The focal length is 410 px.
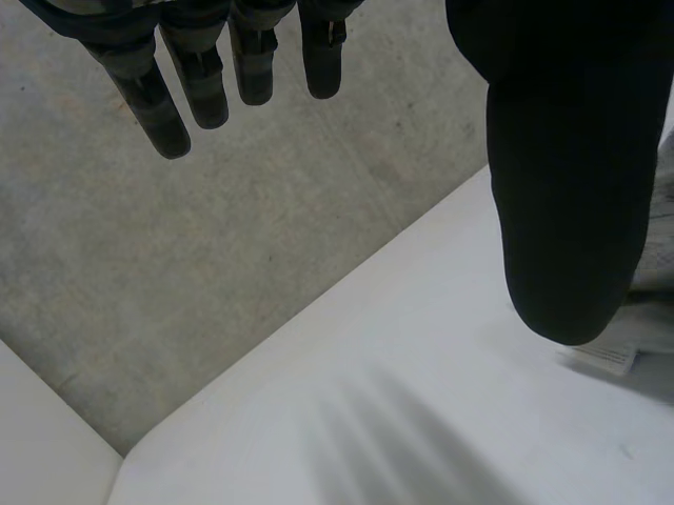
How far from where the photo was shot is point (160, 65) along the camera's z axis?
59.2 cm

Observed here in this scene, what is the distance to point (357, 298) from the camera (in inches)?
23.33

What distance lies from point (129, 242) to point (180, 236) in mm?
72

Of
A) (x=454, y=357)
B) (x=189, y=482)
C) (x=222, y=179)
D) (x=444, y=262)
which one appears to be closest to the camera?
(x=454, y=357)

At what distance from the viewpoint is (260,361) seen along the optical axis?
0.60 metres

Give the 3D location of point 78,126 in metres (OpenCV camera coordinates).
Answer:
(-0.361, -0.180, 0.570)

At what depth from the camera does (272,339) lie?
0.65m

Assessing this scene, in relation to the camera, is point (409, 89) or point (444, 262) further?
point (409, 89)

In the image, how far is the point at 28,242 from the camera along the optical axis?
567 mm

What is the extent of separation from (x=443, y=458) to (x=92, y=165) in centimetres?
58.2

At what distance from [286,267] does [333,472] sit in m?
0.39

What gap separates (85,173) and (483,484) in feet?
2.00

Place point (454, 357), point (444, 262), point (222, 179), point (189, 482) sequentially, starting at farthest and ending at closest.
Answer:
point (222, 179) > point (444, 262) > point (189, 482) > point (454, 357)

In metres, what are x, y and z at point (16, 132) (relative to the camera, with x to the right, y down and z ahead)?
(-0.432, -0.167, 0.551)

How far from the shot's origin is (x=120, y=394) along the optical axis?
0.62 metres

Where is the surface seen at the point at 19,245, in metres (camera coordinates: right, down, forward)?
(-0.439, -0.014, 0.564)

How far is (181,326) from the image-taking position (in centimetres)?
63.5

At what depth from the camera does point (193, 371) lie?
64.4 cm

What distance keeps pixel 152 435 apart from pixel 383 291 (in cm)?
40.7

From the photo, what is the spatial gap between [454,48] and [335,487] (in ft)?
2.32

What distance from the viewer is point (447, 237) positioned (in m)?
0.59

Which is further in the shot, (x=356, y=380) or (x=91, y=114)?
(x=91, y=114)
